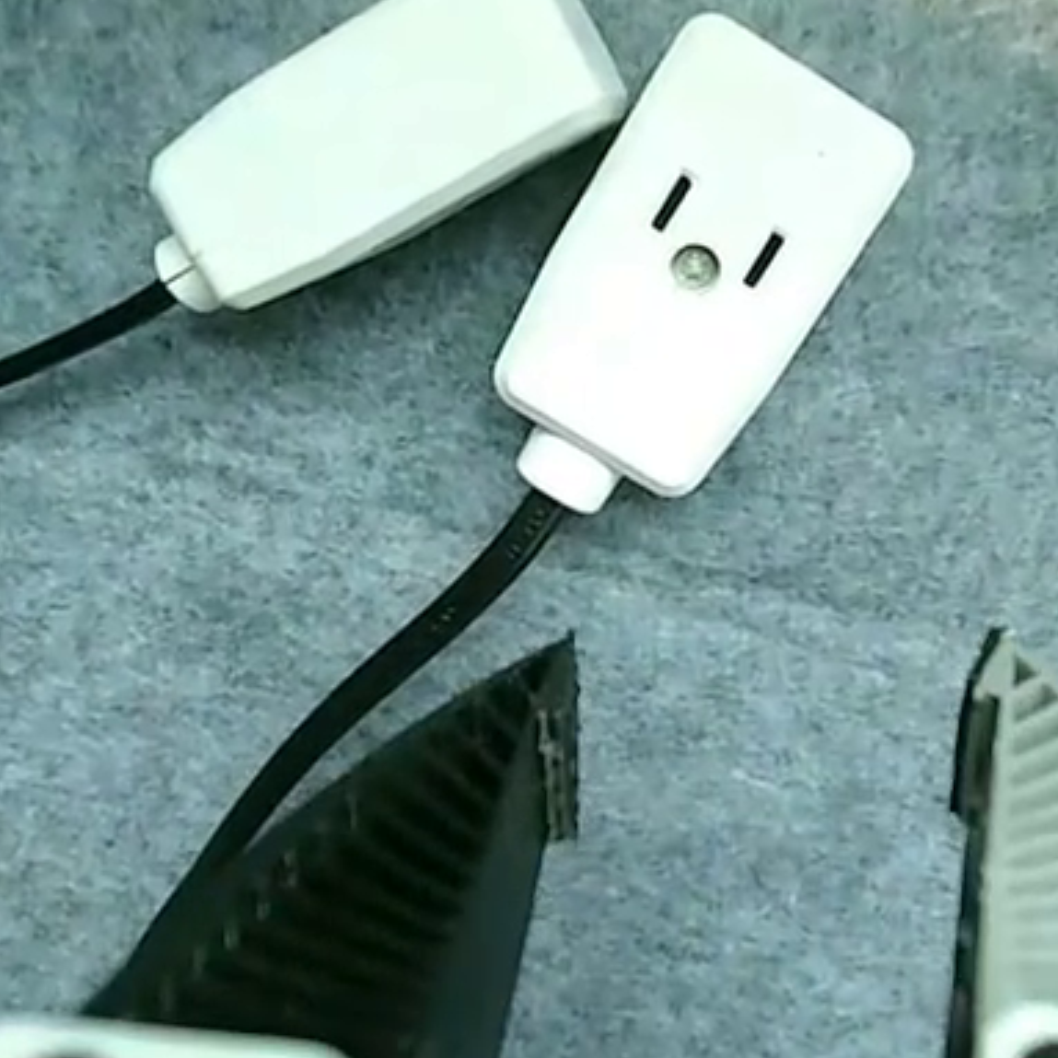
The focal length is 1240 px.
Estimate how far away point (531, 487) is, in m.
0.16
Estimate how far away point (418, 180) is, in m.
0.14
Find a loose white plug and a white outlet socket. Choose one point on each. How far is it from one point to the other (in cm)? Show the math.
Loose white plug: at (388, 120), depth ≈ 14.2 cm
White outlet socket: at (705, 255), depth ≈ 14.7 cm
Offset in the image plane ≈ 3.9 cm
Depth offset = 14.7 - 14.2 = 0.5 cm
Total distance = √(offset in the image plane² + depth offset²) = √(3.9² + 0.5²) = 3.9 cm
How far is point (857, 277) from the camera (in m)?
0.17
